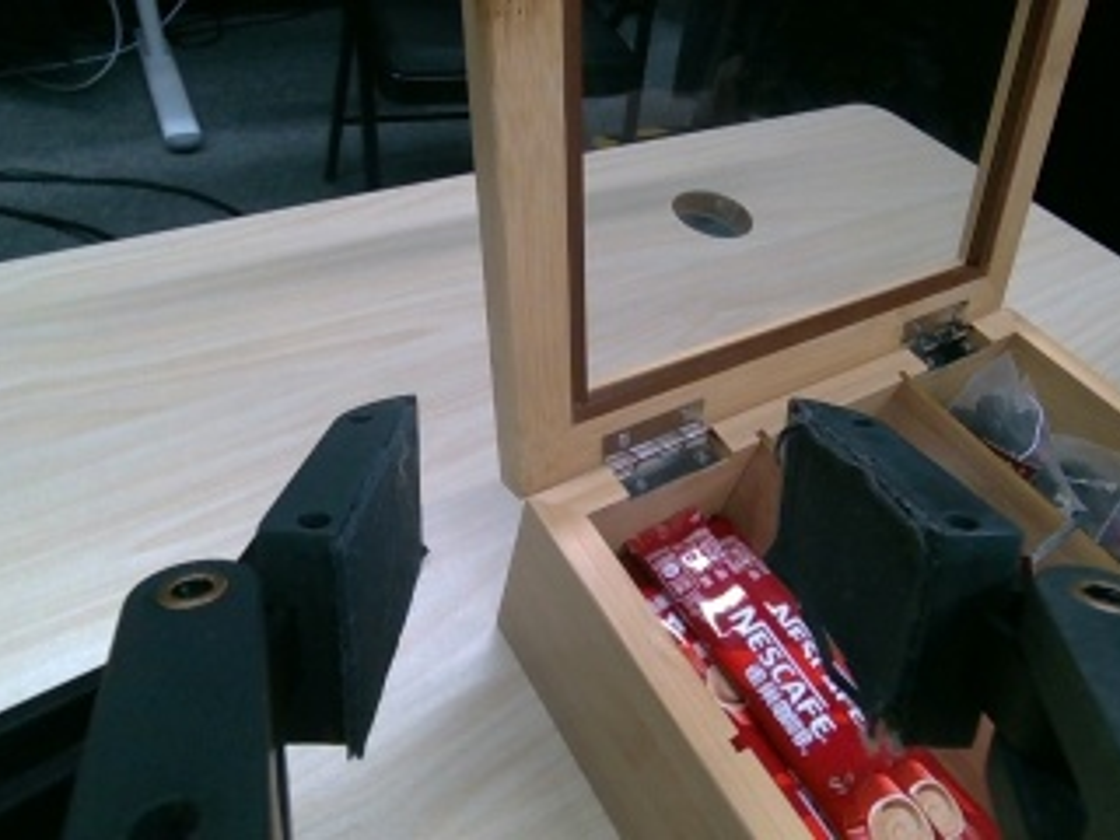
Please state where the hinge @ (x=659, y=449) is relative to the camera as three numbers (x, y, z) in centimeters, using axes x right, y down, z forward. [3.6, 0.9, 22.7]
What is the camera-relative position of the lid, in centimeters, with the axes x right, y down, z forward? [8.6, -6.4, 24.1]
